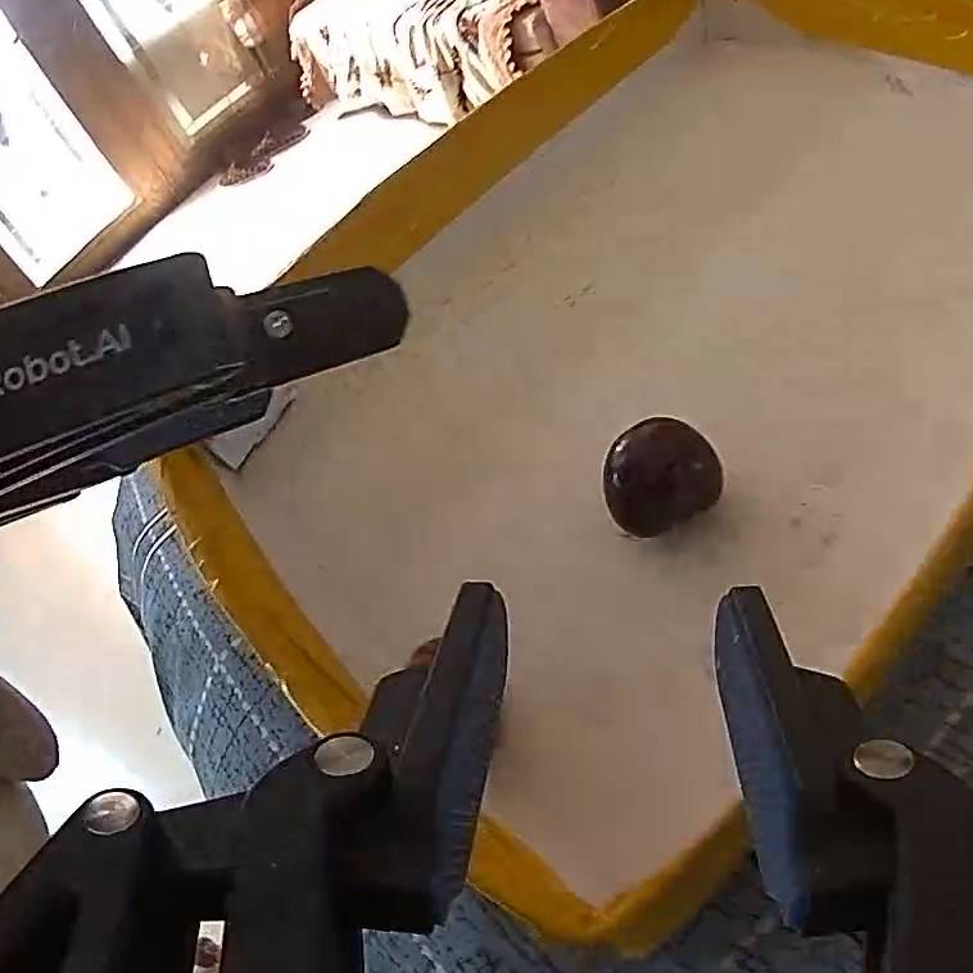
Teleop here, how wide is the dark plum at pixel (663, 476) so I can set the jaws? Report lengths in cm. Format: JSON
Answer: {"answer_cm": 2.9}
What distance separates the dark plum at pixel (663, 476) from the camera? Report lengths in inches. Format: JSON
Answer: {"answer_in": 7.3}
